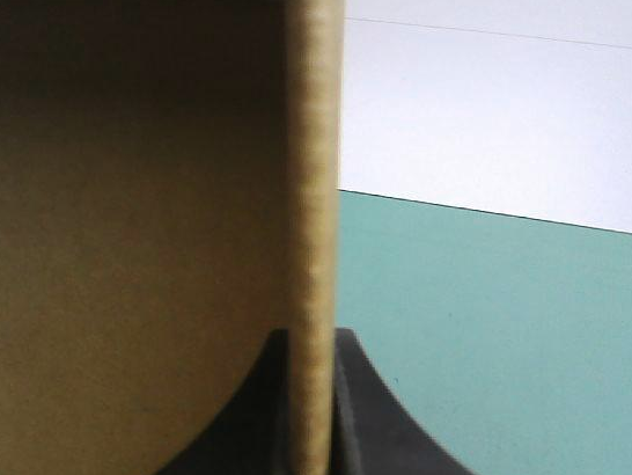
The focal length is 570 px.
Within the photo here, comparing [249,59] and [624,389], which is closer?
[249,59]

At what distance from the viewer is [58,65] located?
165 mm

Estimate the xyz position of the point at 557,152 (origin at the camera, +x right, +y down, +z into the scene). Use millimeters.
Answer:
(268, -95, 641)

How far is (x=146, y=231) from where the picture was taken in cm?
17.2

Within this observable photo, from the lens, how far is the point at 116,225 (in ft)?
0.565

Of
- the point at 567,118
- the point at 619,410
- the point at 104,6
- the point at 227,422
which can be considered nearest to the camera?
the point at 227,422

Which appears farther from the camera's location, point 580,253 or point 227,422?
point 580,253

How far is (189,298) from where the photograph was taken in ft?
0.577

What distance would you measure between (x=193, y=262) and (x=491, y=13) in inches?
21.18

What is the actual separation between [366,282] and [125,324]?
42.9 cm

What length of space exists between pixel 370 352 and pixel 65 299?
15.61 inches

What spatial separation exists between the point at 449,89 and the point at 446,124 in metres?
0.038

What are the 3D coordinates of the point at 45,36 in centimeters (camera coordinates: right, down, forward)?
(-7.8, -5.8, 16.4)

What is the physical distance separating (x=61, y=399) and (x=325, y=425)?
130 millimetres

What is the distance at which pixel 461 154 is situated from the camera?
0.651 meters

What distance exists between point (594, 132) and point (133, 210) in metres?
0.592

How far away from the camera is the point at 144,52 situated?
0.163 m

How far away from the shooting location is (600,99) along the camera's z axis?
619 millimetres

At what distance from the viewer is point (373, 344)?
0.547 metres

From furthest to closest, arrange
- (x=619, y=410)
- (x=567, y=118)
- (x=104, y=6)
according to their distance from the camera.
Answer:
(x=567, y=118), (x=619, y=410), (x=104, y=6)

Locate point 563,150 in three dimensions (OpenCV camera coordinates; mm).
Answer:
(274, -97, 640)

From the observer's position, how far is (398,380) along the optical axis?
1.725ft

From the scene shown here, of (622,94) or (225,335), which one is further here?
(622,94)
